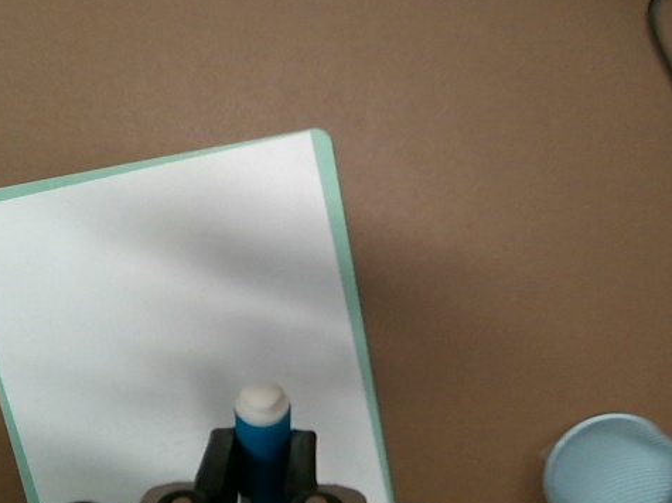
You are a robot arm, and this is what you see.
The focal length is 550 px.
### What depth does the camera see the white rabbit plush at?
I can't see the white rabbit plush here.

